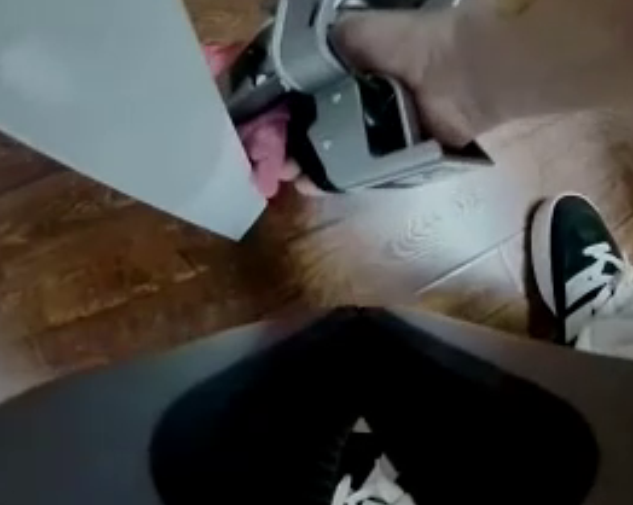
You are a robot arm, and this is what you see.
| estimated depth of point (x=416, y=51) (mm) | 143 |
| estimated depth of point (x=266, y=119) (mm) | 207 |
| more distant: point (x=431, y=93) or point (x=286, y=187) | point (x=286, y=187) |
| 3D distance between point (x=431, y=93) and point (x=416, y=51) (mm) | 20 |
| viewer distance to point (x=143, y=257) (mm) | 378 |
